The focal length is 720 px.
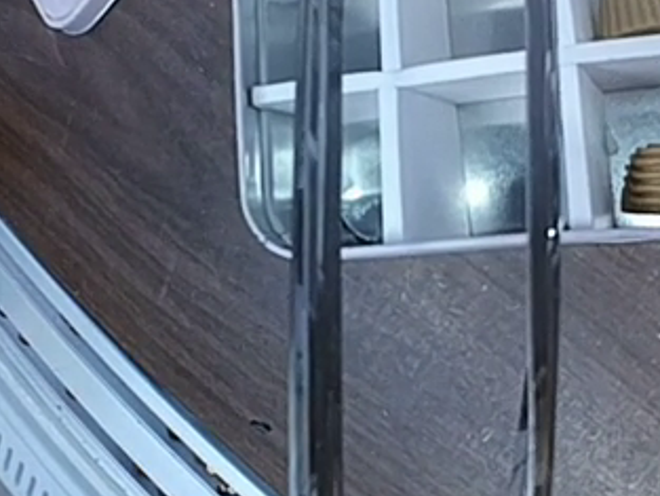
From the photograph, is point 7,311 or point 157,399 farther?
point 7,311

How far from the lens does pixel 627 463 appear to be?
20.1 centimetres

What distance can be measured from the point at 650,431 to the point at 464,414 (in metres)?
0.060

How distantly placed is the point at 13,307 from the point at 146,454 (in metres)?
0.107

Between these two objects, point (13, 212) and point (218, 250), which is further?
point (13, 212)

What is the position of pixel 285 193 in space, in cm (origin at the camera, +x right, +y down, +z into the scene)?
(-1.2, -1.5, 20.0)

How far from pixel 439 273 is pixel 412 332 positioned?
0.022m

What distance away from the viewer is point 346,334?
0.810 ft

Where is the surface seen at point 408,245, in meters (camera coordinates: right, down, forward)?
(0.019, -0.001, 0.171)

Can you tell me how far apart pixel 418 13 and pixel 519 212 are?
67 millimetres

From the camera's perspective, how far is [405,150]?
180mm

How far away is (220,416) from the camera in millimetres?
277

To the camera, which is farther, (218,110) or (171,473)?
(171,473)

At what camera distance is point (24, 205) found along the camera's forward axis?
332 millimetres

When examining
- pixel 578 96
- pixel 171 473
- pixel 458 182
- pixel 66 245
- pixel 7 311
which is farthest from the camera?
pixel 7 311

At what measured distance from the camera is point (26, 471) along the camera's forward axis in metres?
0.342

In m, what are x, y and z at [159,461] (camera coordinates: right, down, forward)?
(-0.075, 0.091, 0.295)

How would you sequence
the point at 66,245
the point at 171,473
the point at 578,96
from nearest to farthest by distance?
the point at 578,96 → the point at 171,473 → the point at 66,245

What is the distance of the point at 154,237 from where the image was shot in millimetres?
289

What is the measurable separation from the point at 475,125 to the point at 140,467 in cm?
20.6

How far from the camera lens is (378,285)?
24.0 centimetres

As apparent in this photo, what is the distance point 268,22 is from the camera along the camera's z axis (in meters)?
0.202

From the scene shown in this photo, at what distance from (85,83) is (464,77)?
202 millimetres
